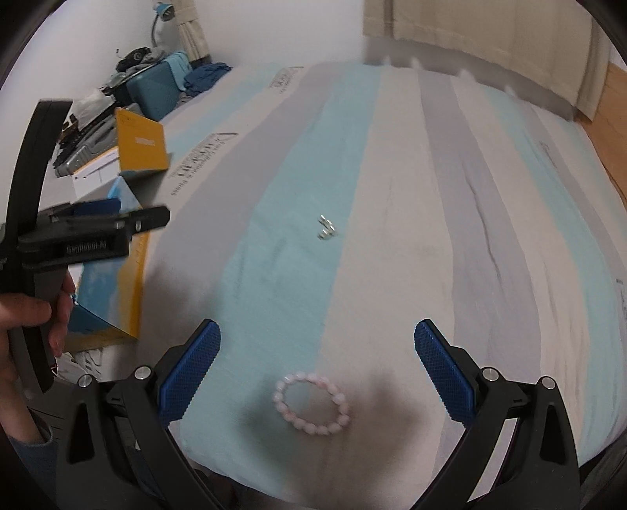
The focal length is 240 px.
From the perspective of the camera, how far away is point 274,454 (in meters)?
0.176

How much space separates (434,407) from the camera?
0.190 metres

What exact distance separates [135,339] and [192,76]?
1220 mm

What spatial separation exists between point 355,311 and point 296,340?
7.1cm

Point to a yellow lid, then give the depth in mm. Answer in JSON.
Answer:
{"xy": [140, 146], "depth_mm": 332}

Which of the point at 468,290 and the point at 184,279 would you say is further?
the point at 184,279

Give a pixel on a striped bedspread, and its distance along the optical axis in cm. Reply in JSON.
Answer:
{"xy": [392, 176], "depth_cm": 38.9}

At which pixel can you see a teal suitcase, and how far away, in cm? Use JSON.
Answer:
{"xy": [156, 90], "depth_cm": 70.5}

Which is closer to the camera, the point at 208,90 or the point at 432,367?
the point at 432,367

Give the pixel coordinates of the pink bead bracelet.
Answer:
(312,408)

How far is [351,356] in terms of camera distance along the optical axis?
23.1 cm

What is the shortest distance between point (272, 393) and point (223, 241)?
21.4cm

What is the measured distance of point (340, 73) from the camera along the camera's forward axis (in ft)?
2.466

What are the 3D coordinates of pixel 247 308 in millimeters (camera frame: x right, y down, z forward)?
(-84, 61, 268)

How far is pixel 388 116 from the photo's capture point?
1.760ft

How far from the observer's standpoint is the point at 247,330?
0.253 meters

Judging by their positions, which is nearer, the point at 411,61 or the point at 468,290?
the point at 468,290

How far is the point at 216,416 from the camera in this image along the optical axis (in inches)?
7.81

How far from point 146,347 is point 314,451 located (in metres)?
0.239

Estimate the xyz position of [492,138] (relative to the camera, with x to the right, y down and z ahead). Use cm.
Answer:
(47.9, -32.5, 48.7)

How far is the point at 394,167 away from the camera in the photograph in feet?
1.325
